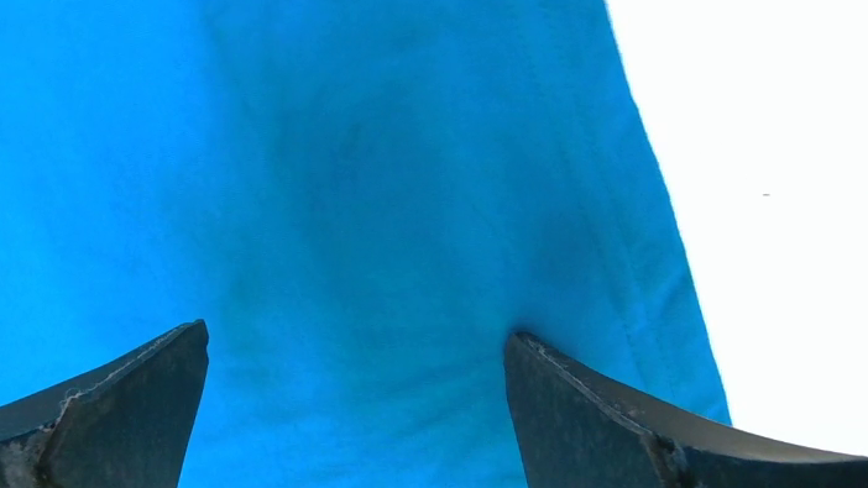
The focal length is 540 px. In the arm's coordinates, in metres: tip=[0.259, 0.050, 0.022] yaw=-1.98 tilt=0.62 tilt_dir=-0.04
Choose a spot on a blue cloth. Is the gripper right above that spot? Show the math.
Blue cloth: at (357, 293)
Going straight down, the gripper lands at: (366, 323)
Offset right in the picture ≈ -0.003 m
Offset up in the picture ≈ 0.010 m
Picture right, in the arm's axes = (cos(yaw), sin(yaw)) = (cos(-1.98), sin(-1.98)) = (-0.398, -0.917)
Picture up, in the arm's axes = (-sin(yaw), cos(yaw)) = (0.917, -0.398)
Move = offset right × picture right + offset up × picture up = -0.003 × (-0.398, -0.917) + 0.010 × (0.917, -0.398) = (0.010, -0.001) m
Target = tip + move = (0.259, 0.050) + (0.010, -0.001) = (0.269, 0.049) m
Distance to move = √(0.010² + (-0.001)²) = 0.010 m
Lined up (within 0.02 m)? 0.010 < 0.02, so yes
